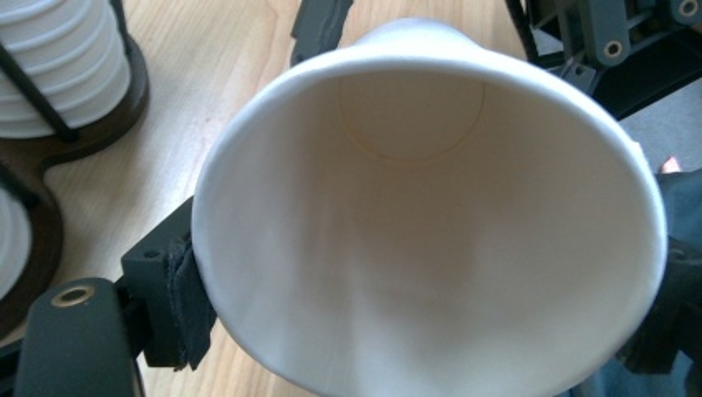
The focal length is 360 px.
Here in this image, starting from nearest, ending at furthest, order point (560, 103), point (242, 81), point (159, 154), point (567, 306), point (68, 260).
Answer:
point (560, 103) → point (567, 306) → point (68, 260) → point (159, 154) → point (242, 81)

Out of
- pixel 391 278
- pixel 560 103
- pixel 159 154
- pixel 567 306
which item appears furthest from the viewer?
pixel 159 154

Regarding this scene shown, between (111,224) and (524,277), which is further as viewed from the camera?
(111,224)

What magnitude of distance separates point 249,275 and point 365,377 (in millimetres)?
33

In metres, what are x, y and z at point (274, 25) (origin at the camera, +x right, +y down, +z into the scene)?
(-0.059, -0.131, 0.271)

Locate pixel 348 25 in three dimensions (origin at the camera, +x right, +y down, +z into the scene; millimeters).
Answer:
(-2, -143, 295)

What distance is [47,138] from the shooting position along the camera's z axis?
0.179 m

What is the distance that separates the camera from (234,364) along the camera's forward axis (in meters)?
0.178

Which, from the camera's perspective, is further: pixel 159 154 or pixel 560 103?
pixel 159 154

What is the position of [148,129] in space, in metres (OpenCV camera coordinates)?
(-0.119, -0.041, 0.210)

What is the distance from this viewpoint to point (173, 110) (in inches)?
8.64

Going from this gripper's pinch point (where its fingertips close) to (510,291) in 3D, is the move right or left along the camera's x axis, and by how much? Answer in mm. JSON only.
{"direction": "right", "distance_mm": 25}

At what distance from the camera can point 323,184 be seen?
94mm

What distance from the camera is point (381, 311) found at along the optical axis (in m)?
0.086

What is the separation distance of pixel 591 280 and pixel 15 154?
0.770 feet

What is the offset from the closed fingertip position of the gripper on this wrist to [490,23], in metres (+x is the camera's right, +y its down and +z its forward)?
(0.133, -0.186, 0.251)

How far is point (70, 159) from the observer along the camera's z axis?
0.187 meters

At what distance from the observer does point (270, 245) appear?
7.8 cm

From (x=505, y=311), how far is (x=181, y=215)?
68 millimetres

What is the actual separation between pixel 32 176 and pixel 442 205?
0.637 feet

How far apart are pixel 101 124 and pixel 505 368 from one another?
217mm

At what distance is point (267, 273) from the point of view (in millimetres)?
75

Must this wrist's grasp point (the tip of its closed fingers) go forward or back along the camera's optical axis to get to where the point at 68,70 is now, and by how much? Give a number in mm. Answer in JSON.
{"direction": "forward", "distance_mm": 45}

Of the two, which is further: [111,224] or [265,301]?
[111,224]

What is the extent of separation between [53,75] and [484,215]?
0.184 metres

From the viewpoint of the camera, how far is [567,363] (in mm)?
62

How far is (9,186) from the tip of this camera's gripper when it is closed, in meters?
0.158
